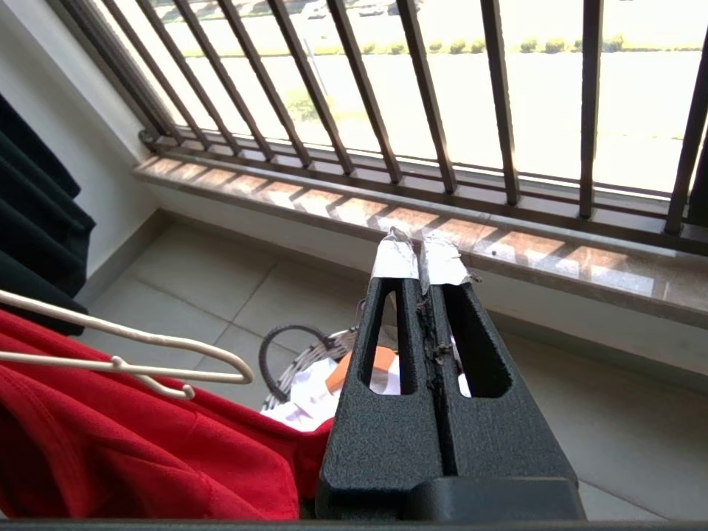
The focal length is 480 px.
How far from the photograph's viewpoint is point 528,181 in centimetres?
83.2

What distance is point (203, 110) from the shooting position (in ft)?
4.37

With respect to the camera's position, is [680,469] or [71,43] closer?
[680,469]

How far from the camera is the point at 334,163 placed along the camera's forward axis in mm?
1109

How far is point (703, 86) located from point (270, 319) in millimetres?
1067

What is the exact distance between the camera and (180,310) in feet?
4.90

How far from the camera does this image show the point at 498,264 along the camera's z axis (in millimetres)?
867

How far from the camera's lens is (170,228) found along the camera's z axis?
70.80 inches

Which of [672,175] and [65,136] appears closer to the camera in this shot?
[672,175]

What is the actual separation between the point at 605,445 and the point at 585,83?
2.108 feet

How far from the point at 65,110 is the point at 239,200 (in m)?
0.63

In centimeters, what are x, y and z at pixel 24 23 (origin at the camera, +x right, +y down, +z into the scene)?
(-82.6, -60.8, 123.6)

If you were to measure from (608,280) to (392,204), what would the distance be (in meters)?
0.45

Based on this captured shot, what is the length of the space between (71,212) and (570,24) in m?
0.86

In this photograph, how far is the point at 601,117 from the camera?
0.69 meters

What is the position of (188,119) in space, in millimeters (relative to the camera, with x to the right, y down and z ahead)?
(-460, -408, 1360)

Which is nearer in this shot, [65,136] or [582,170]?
[582,170]

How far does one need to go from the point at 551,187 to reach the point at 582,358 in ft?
1.25

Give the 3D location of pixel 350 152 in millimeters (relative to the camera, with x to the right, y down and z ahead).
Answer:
(-5, -258, 1090)

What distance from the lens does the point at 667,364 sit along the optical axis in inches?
32.80

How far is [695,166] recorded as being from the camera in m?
0.63
